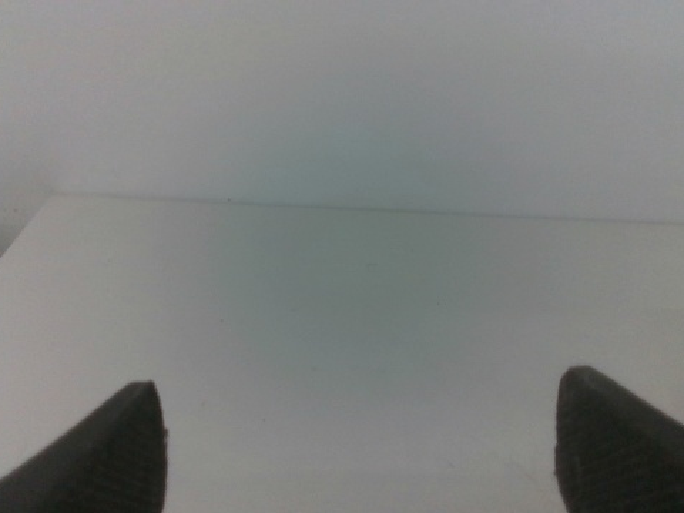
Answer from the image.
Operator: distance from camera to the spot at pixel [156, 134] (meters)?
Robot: It's about 0.609 m away.
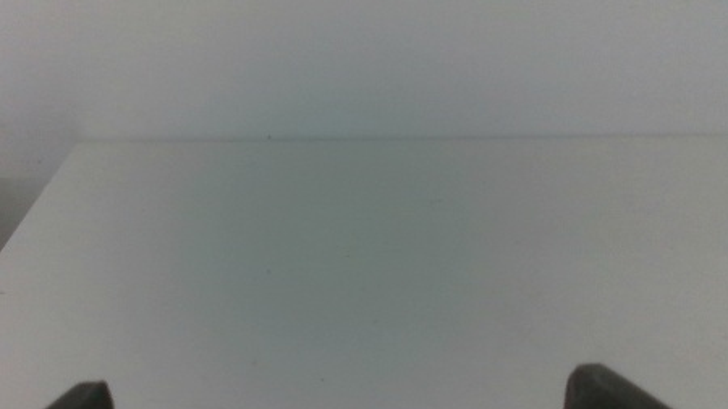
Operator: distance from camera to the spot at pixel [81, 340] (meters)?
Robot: It's about 0.392 m away.
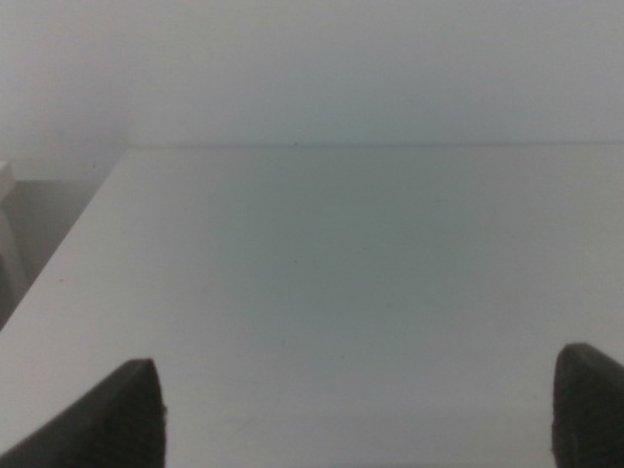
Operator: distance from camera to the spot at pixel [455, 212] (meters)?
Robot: It's about 0.517 m away.
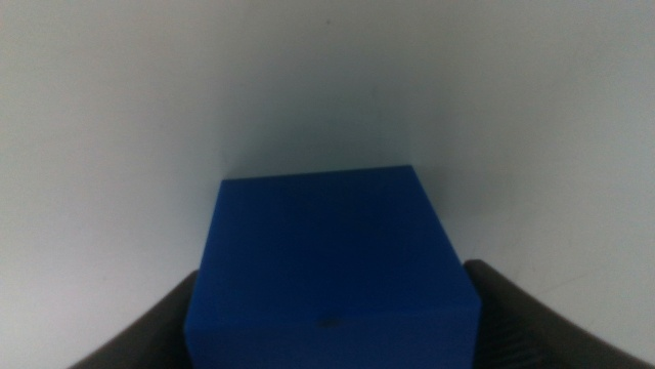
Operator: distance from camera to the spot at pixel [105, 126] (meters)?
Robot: It's about 0.123 m away.
